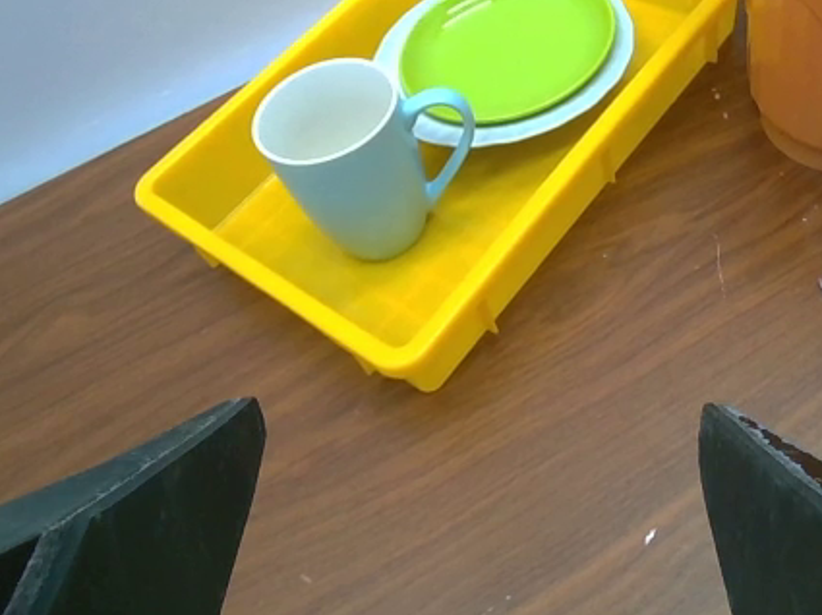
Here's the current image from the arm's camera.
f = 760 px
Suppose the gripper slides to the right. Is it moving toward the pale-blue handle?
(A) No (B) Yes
(A)
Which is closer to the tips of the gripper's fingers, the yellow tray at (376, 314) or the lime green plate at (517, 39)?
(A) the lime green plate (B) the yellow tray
(B)
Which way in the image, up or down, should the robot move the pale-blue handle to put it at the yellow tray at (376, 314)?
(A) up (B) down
(B)
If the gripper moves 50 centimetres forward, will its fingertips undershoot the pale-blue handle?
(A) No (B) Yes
(A)
